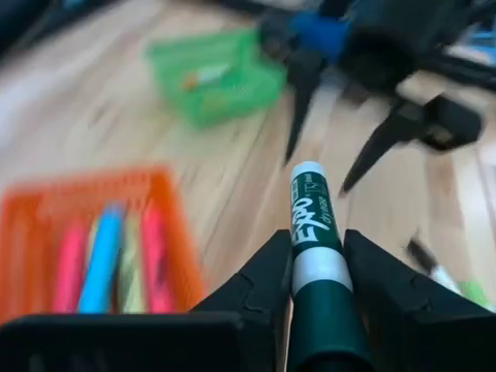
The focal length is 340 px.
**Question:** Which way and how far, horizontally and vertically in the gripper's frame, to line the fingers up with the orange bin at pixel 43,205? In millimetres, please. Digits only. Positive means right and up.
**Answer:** -191, -39

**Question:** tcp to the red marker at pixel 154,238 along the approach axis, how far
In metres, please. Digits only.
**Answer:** 0.140

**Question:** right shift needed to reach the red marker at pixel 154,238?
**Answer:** No

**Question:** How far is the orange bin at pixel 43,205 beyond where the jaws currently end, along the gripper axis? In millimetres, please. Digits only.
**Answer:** 129

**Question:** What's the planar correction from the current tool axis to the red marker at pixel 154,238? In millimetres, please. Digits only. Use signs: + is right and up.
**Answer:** -117, -72

